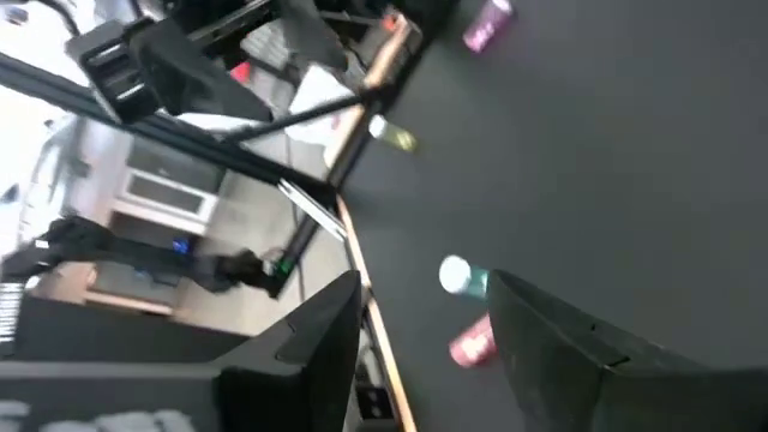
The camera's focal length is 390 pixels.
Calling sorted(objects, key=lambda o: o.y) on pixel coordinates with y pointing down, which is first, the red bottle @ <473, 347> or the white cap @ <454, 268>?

The white cap.

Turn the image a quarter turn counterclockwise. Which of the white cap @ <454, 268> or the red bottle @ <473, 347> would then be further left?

The white cap.

